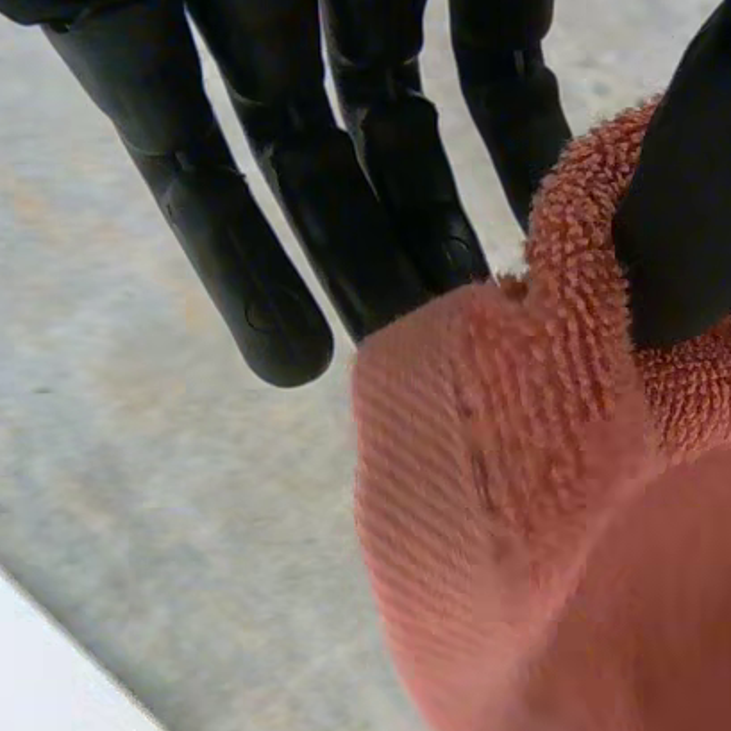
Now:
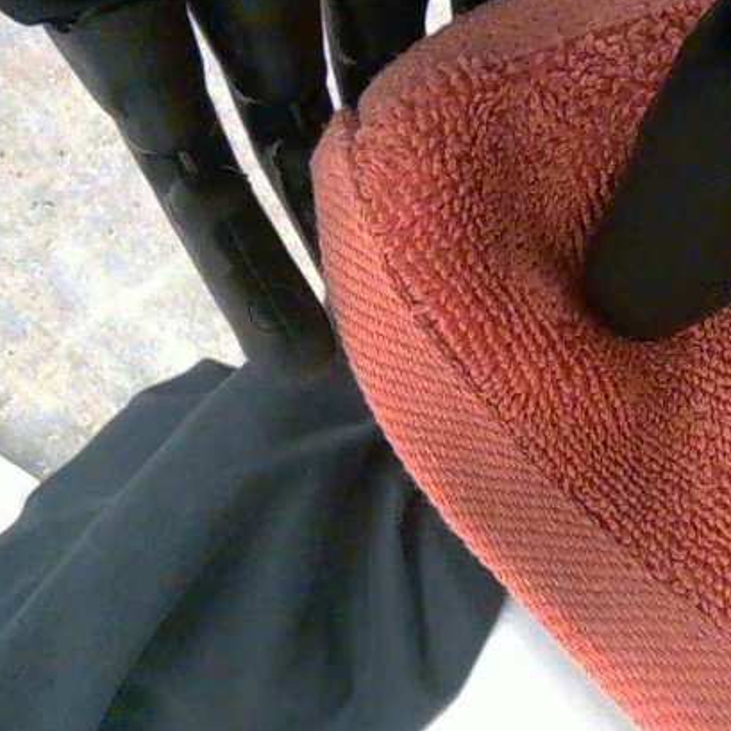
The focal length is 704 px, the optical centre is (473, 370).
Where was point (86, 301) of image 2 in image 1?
[310, 653]
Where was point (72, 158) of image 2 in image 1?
[317, 544]
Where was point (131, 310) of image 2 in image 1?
[343, 661]
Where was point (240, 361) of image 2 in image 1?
[423, 704]
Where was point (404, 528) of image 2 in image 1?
out of view
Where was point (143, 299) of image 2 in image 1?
[354, 652]
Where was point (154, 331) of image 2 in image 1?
[358, 678]
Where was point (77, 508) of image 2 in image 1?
out of view
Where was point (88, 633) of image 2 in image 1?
out of view
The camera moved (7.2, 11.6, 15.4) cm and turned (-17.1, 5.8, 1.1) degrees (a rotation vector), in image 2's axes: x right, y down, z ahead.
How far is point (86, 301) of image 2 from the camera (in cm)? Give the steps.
In image 1: (310, 653)
Lens distortion: small
With the camera's turn undone = (310, 653) rotated by (17.1, -5.8, -1.1) degrees = (250, 437)
Parallax in x = 250 − 86 = 164 px
Pixels from centre = 250 − 473 = -223 px
Depth = (focal length × move right − pixels from centre × move ahead) ÷ parallax = (704 × 7.2 − (-223) × 15.4) ÷ 164 = (5068.8 − (-3434.2)) ÷ 164 = 8503 ÷ 164 = 51.8 cm
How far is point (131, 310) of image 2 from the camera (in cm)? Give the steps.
In image 1: (343, 661)
Lens distortion: small
With the camera's turn undone = (343, 661) rotated by (17.1, -5.8, -1.1) degrees = (283, 443)
Parallax in x = 283 − 131 = 152 px
Pixels from centre = 283 − 473 = -190 px
Depth = (focal length × move right − pixels from centre × move ahead) ÷ parallax = (704 × 7.2 − (-190) × 15.4) ÷ 152 = (5068.8 − (-2926)) ÷ 152 = 7994.8 ÷ 152 = 52.6 cm
